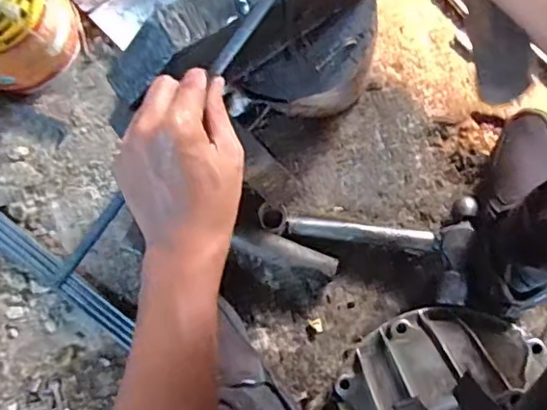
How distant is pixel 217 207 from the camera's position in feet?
1.208

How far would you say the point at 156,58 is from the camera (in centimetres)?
44.0

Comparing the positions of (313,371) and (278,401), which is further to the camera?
(313,371)

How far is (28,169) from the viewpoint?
31.00 inches

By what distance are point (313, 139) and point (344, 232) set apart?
13.6cm

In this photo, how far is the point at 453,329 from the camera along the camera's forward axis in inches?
24.65

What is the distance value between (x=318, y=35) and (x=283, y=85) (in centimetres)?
6.9

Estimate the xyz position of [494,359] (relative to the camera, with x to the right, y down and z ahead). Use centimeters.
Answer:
(24.1, 16.7, 57.0)

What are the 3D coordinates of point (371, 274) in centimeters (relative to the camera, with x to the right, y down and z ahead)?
(15.1, 10.4, 81.0)

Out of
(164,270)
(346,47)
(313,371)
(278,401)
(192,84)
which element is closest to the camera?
(164,270)

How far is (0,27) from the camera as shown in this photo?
0.661 meters

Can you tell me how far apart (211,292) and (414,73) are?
1.707 feet

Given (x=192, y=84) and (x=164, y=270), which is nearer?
(x=164, y=270)

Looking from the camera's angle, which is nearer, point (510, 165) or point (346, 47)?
point (346, 47)

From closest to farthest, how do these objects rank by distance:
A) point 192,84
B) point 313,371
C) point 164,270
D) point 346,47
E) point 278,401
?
point 164,270, point 192,84, point 346,47, point 278,401, point 313,371

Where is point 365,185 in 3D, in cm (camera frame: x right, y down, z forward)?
(13.0, -2.7, 73.8)

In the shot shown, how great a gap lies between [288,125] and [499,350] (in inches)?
15.41

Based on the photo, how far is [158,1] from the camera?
0.803m

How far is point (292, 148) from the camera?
0.753m

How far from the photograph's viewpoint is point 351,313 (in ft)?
2.356

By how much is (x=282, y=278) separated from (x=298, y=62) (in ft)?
0.950

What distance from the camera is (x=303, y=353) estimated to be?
71.6cm

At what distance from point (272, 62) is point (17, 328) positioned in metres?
0.490
